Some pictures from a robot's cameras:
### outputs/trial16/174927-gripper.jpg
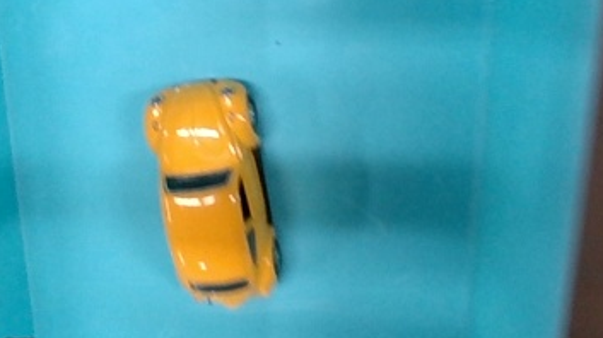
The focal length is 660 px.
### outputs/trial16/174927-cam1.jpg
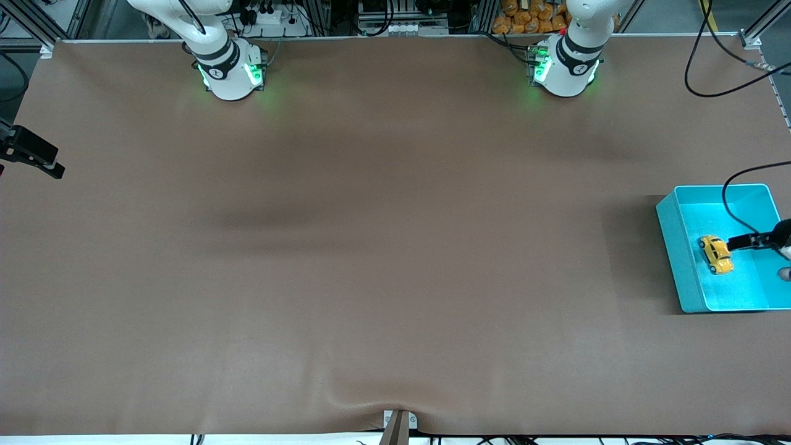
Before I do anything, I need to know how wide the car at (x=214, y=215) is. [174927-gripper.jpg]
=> 45 millimeters
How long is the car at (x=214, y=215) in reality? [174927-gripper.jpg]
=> 102 millimeters
